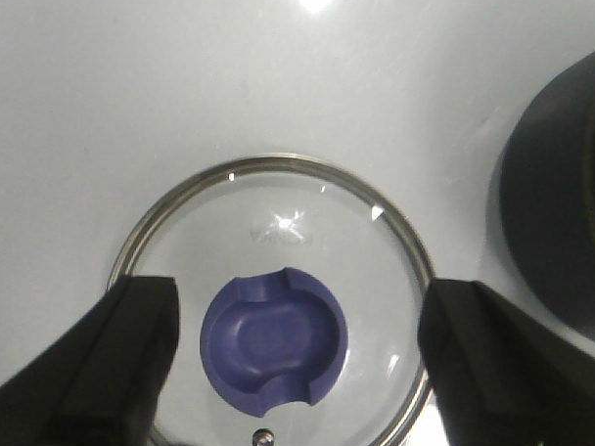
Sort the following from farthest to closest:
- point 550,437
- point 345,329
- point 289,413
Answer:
point 289,413, point 345,329, point 550,437

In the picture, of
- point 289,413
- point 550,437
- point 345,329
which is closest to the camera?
point 550,437

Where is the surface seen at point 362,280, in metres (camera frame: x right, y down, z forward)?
(0.034, 0.030, 0.253)

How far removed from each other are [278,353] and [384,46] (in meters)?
0.17

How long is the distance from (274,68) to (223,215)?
0.08 m

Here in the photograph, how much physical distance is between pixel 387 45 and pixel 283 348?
0.545ft

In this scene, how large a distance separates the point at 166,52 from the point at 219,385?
17.0 cm

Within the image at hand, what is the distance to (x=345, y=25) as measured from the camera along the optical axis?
25.6cm

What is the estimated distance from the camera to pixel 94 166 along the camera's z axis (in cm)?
25.0

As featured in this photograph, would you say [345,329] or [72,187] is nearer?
[345,329]

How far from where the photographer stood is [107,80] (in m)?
0.25

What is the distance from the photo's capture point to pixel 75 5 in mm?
251

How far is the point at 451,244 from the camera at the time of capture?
0.26m

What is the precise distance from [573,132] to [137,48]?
21.3 cm

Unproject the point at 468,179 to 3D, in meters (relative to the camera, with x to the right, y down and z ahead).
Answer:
(0.091, -0.023, 0.257)

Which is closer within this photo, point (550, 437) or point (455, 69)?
point (550, 437)

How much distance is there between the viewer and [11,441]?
0.07 meters

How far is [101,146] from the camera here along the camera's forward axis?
0.821ft

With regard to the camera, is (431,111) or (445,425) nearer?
(445,425)

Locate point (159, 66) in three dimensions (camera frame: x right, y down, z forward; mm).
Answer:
(-73, -82, 253)

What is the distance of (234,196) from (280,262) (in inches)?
1.67

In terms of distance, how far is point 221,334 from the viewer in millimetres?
198

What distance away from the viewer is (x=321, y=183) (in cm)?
25.4
